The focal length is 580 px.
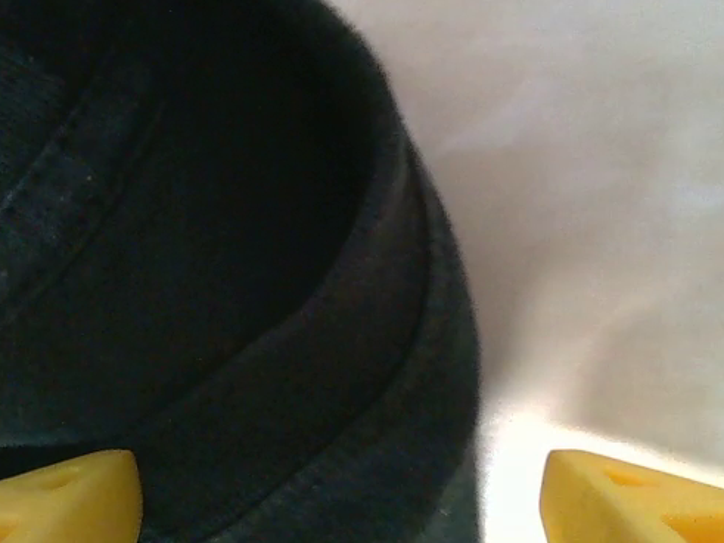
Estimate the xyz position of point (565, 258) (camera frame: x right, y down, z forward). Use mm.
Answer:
(35, -2, 101)

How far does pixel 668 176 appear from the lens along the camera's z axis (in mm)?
95

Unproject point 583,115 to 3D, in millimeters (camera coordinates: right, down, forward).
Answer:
(37, -26, 97)

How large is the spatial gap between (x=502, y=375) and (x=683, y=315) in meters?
0.032

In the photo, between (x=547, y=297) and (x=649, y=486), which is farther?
(x=547, y=297)

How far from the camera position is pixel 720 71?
0.297 feet

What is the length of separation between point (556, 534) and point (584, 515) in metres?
0.012

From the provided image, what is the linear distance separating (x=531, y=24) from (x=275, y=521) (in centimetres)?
9.1

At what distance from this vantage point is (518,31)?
0.317 feet

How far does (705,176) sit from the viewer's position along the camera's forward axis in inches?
3.68

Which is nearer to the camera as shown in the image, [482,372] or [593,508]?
[593,508]

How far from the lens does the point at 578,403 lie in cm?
10.5

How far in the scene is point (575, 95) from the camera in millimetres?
96

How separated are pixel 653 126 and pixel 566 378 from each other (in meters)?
0.045

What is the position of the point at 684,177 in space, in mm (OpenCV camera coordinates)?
(52, -15, 94)

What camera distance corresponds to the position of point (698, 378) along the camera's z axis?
99 mm

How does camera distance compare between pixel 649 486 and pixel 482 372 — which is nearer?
pixel 649 486

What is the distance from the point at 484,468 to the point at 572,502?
0.091ft

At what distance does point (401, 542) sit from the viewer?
100 millimetres

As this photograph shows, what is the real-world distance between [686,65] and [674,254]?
3.0 cm

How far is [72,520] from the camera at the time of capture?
0.070 m
